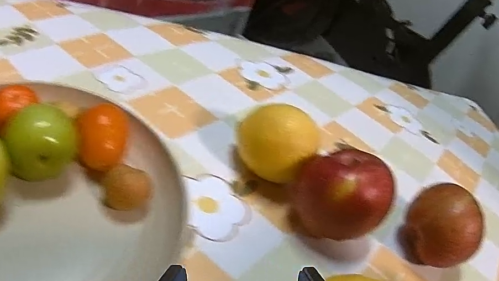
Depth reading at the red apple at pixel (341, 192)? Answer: Close to 10 in.
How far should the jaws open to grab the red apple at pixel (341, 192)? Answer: Looks like 3 in.
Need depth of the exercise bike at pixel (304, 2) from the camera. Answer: Looks like 51 in.
